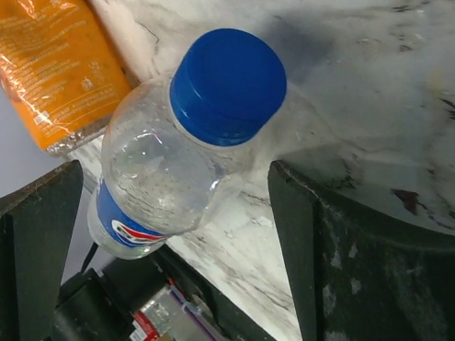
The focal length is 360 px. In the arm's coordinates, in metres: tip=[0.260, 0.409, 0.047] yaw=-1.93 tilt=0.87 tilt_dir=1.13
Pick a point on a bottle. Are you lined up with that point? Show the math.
Bottle: at (48, 47)
Going straight down, the gripper lands at: (174, 170)
Offset right in the image ≈ -0.095 m
Offset up in the image ≈ 0.014 m
Image right, in the arm's axes = (cos(yaw), sin(yaw)) = (cos(-1.93), sin(-1.93)) = (-0.352, -0.936)
Image up, in the arm's axes = (-sin(yaw), cos(yaw)) = (0.936, -0.352)
Move = offset right * image right + offset up * image up = -0.095 * (-0.352, -0.936) + 0.014 * (0.936, -0.352) = (0.047, 0.084) m
Goal = tip + move = (0.260, 0.409) + (0.047, 0.084) = (0.307, 0.493) m
Distance to move = sqrt(0.047^2 + 0.084^2) = 0.096 m
Lined up (within 0.02 m)? 0.096 >= 0.02, so no
